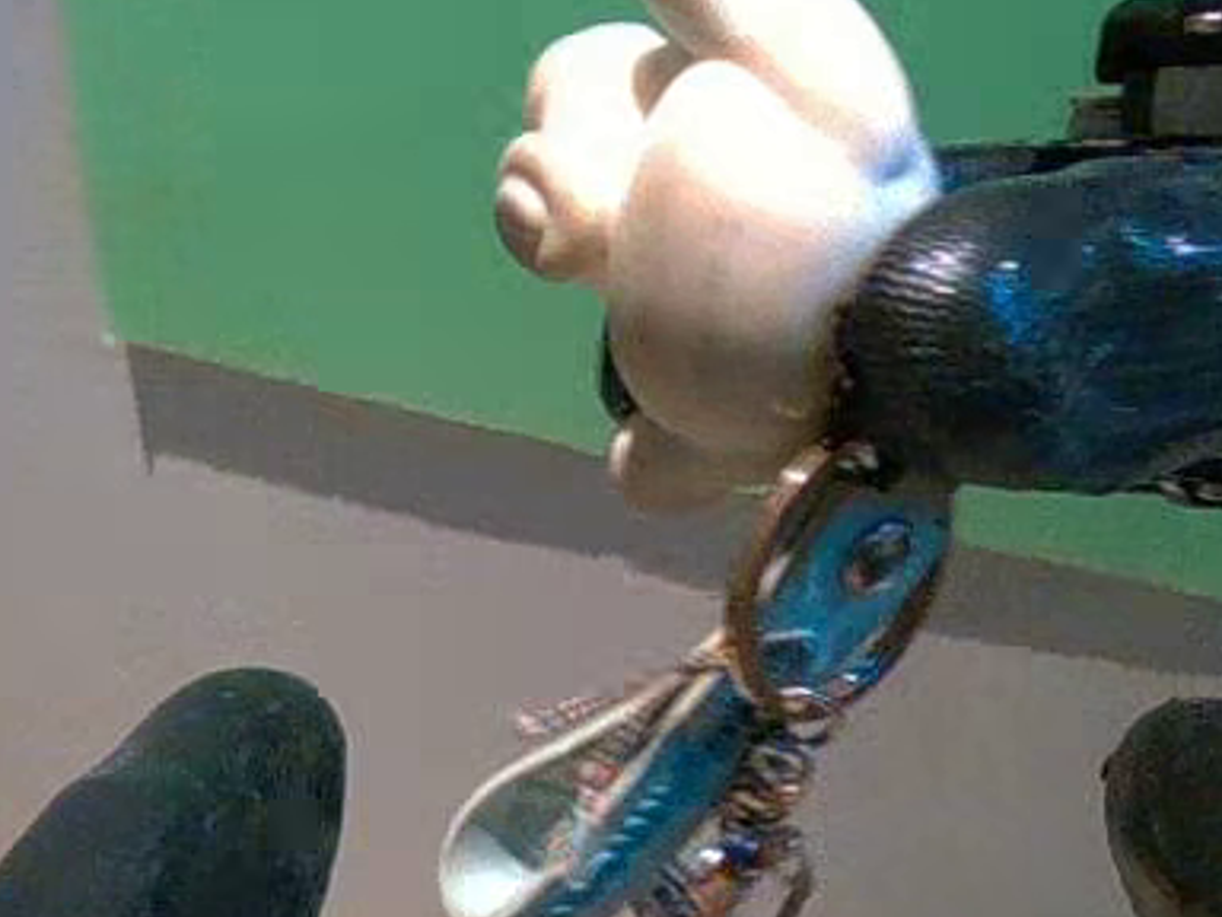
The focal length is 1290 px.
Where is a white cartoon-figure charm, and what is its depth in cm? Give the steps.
Location: (711, 170)
Edge pixels: (525, 263), (908, 84)
Size in the image = √((908 - 525)² + (263 - 84)²) = 423 px
Physical size ≈ 3.5 cm
Distance = focal length × physical size / size in the image = 1290 × 3.5 / 423 = 10.7 cm
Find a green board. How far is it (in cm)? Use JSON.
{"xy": [300, 55], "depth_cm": 40.3}
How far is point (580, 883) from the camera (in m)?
0.129
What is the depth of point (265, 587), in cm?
57.7
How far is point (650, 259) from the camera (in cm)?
10.1
